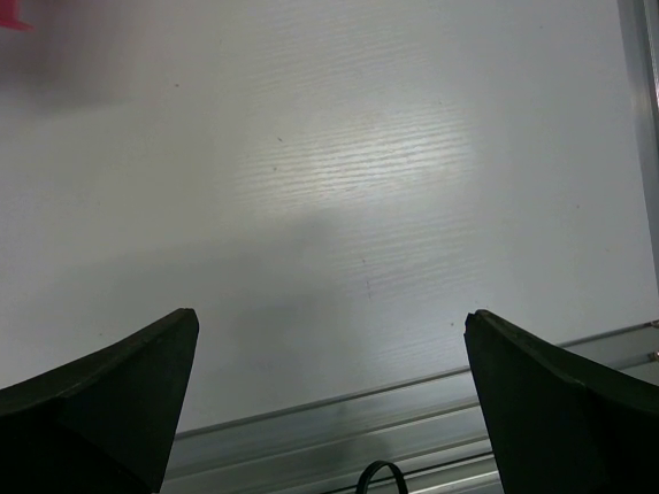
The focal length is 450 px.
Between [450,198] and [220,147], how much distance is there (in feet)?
0.536

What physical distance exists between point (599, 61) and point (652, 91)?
0.162ft

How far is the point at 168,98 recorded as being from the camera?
1.001 ft

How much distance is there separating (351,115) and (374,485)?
0.877ft

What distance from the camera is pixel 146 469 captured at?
4.29 inches

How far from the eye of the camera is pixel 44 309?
313mm

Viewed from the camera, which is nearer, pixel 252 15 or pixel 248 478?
pixel 252 15

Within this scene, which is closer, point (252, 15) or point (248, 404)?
point (252, 15)

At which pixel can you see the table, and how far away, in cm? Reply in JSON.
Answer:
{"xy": [365, 143], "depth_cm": 31.3}

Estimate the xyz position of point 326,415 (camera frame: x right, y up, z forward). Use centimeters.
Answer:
(-0.2, -12.3, 32.9)

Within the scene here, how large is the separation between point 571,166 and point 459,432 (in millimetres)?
213

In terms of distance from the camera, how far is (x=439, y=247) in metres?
0.322

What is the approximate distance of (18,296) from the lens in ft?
1.022

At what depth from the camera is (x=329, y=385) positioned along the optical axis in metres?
0.327

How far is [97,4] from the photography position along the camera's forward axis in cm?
29.8

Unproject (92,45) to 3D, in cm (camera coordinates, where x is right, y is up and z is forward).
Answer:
(-15.6, 13.3, 30.0)

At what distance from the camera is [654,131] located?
0.327 metres
